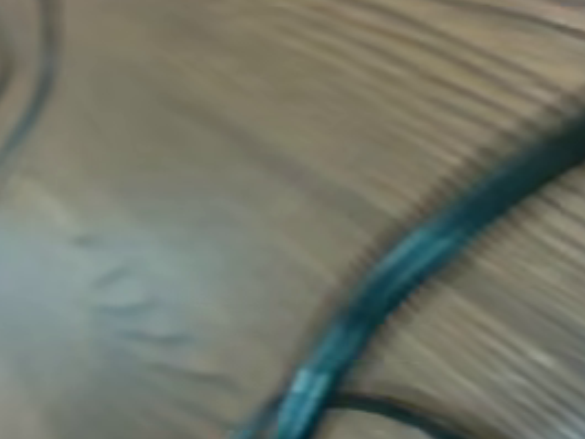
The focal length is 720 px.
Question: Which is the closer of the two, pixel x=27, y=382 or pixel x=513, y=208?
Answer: Looks like pixel x=513, y=208.

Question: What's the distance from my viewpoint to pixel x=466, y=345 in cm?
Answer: Approximately 20.4 centimetres.

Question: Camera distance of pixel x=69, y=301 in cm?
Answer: 38.3 centimetres, roughly.

